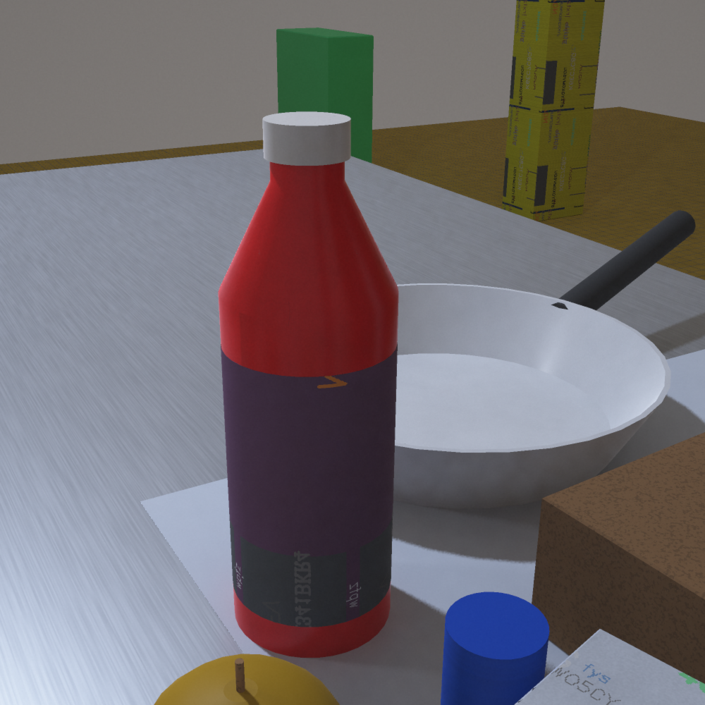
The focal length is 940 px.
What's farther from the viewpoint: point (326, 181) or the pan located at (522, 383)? the pan located at (522, 383)
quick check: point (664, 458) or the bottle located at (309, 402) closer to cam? the bottle located at (309, 402)
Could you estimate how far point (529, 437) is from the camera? 20.9 inches
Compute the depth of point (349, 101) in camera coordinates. 140.0 inches
